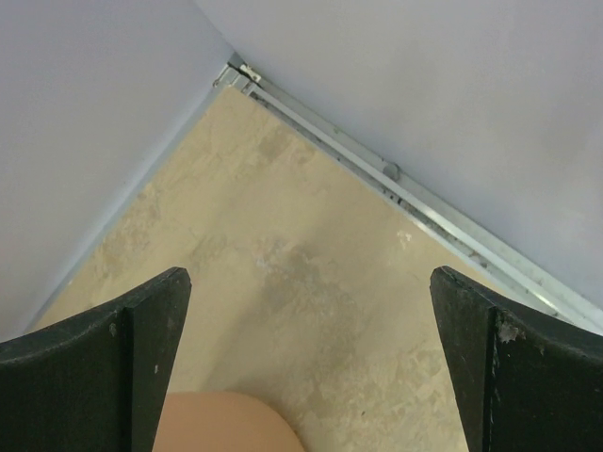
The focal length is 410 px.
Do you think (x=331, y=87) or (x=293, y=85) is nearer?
(x=331, y=87)

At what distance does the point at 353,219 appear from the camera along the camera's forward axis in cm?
47.4

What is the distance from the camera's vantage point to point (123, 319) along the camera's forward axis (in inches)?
3.93

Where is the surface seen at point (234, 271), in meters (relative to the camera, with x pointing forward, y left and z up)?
(0.526, 0.086, -0.059)

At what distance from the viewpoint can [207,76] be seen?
0.650 m

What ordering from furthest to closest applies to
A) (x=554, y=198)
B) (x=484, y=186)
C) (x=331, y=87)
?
(x=331, y=87) → (x=484, y=186) → (x=554, y=198)

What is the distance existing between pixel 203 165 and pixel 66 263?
0.957 feet

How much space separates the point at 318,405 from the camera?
1.414 ft

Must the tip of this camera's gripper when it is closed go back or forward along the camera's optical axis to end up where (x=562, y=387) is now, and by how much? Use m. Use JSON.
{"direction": "back", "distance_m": 0.079}

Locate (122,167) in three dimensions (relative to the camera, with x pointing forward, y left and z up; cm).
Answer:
(64.3, 27.9, 9.2)

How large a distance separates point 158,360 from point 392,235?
358mm

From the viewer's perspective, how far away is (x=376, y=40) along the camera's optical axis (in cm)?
29.9

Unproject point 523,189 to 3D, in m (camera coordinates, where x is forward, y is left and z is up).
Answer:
(0.302, -0.168, 0.028)

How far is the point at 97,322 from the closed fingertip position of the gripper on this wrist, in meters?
0.075

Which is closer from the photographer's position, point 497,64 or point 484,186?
point 497,64

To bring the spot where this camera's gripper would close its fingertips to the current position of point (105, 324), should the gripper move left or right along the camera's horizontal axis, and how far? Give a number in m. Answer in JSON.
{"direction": "left", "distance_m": 0.047}

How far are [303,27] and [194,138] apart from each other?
1.000ft

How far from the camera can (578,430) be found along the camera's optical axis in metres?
0.066

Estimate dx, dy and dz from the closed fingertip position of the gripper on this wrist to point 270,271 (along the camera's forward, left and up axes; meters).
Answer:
(0.353, 0.040, -0.038)

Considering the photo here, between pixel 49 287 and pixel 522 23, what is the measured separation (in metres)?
0.744

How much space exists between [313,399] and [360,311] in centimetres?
10.8

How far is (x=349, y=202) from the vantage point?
19.04 inches

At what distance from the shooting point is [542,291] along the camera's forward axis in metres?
0.369

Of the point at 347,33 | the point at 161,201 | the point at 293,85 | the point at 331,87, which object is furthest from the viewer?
the point at 161,201

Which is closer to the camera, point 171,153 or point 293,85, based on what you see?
point 293,85

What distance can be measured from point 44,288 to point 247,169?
40.9cm

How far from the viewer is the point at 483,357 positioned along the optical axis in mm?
103
